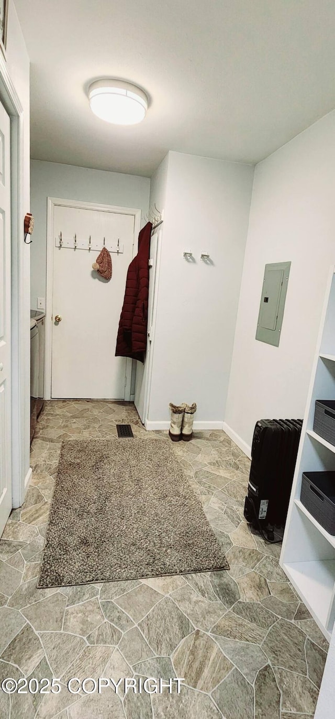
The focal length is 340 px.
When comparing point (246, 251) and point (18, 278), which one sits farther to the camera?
point (246, 251)

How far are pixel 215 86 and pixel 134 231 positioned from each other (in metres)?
1.86

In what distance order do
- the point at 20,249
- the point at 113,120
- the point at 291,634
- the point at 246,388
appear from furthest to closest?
1. the point at 246,388
2. the point at 113,120
3. the point at 20,249
4. the point at 291,634

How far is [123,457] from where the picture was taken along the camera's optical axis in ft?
8.88

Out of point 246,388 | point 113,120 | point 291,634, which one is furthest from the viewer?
point 246,388

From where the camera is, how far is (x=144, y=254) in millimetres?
3266

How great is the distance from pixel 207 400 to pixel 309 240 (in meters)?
1.72

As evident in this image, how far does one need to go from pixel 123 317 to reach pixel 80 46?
2.01 m

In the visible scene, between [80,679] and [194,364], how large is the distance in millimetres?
2367

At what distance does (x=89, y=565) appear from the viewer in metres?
1.64

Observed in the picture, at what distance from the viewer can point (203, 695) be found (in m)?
1.17

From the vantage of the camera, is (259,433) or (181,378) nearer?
(259,433)

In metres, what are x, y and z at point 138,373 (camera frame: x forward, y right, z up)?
(3.72, -0.31, -0.15)

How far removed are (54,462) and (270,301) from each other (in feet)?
6.62

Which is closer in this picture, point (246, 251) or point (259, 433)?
point (259, 433)

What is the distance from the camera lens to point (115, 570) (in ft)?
5.34

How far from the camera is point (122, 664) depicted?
1235mm

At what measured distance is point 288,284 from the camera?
238cm

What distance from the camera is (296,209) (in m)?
2.32

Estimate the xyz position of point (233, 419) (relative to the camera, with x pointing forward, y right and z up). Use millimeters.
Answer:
(3225, 619, -564)

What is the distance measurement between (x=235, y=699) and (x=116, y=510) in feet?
3.51

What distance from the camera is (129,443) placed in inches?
116

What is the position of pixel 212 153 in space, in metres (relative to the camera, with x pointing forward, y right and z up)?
(2.75, 0.36, 1.66)
